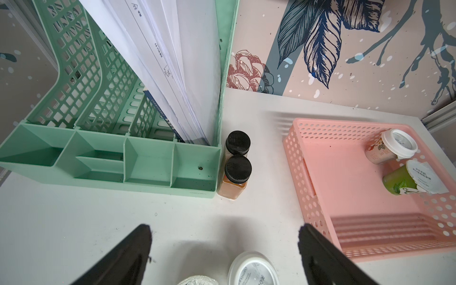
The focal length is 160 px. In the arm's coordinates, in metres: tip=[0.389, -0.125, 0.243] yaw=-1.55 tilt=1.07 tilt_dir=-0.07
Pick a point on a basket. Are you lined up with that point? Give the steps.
Basket: pixel (377, 225)
Going straight down, the gripper lands at: (203, 246)
Offset right in the picture ≈ 0.376 m
Offset up in the picture ≈ 0.038 m
Picture right, in the arm's axes = (cos(yaw), sin(yaw)) = (cos(-1.55), sin(-1.55)) = (0.021, -1.000)
Picture up, in the arm's axes = (-sin(yaw), cos(yaw)) = (1.000, 0.021)
Move = offset right × picture right + offset up × picture up = 0.376 × (0.021, -1.000) + 0.038 × (1.000, 0.021) = (0.046, -0.375) m
Goal = tip + move = (0.389, -0.125) + (0.046, -0.375) = (0.435, -0.500) m
Length of the move = √(0.046² + (-0.375)²) = 0.378 m
Lined up (within 0.02 m)? 0.378 ≥ 0.02, so no
